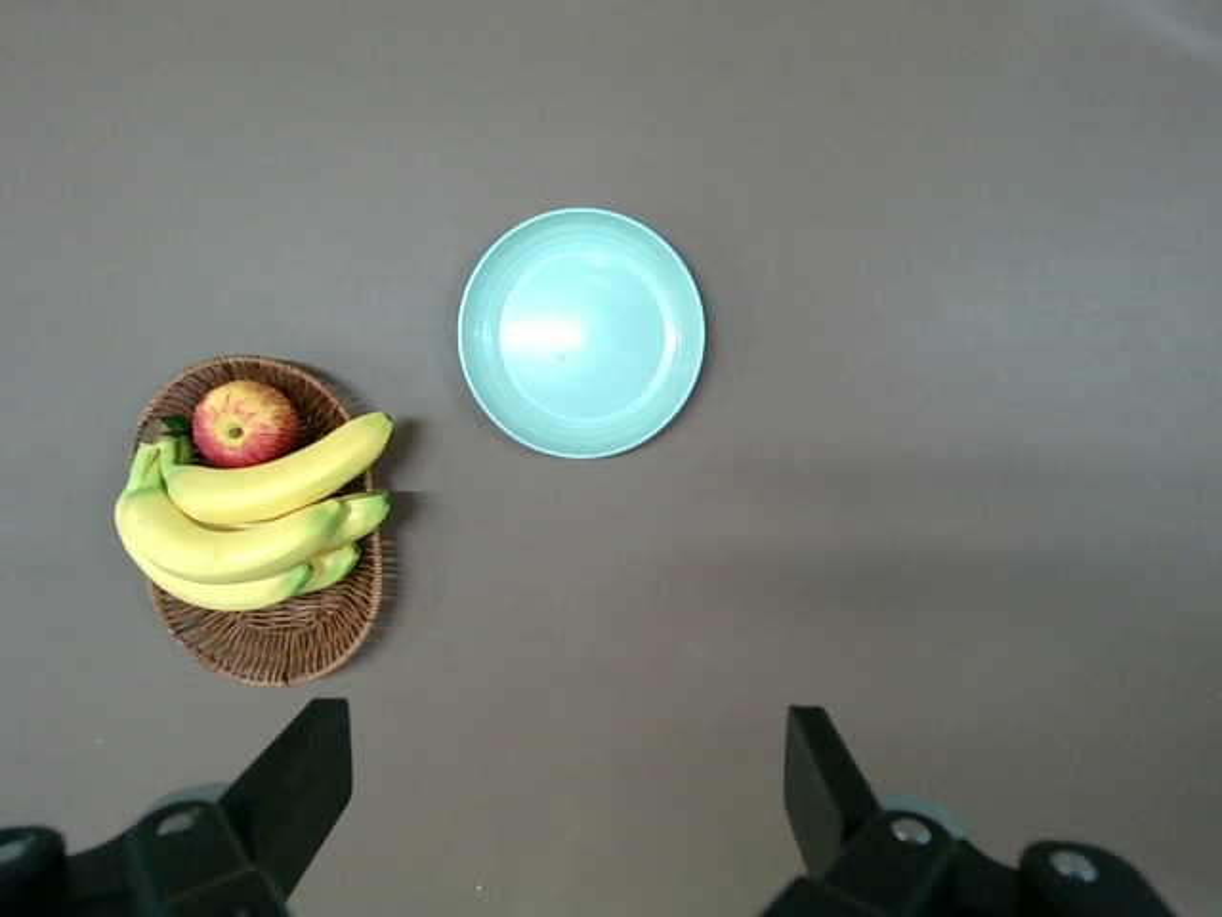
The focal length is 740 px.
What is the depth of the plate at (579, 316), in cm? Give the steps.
True size ≈ 19.8 cm
Opposite edges: (581, 209), (581, 457)
Apparent size = 457 - 209 = 248 px
Distance from the camera = focal length · true size / apparent size = 740 · 19.8 / 248 = 59.1 cm
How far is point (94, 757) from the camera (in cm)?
67.6
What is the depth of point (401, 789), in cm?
66.9
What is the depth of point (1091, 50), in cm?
58.0
